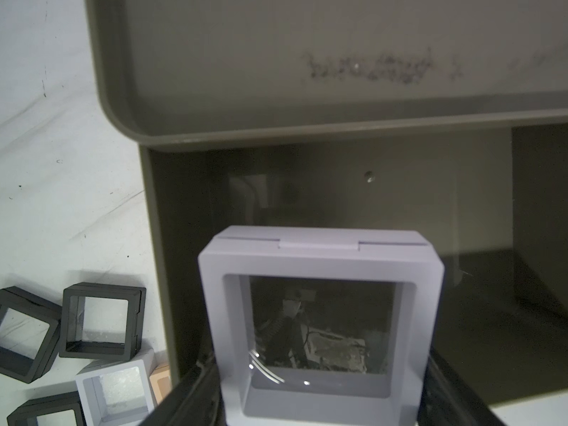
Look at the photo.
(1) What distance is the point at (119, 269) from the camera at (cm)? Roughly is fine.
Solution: 29 cm
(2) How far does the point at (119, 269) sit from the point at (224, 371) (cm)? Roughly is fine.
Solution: 27 cm
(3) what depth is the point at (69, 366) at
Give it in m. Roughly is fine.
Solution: 0.30 m
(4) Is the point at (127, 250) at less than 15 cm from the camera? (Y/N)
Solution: N
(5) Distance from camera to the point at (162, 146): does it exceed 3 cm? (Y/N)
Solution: Y
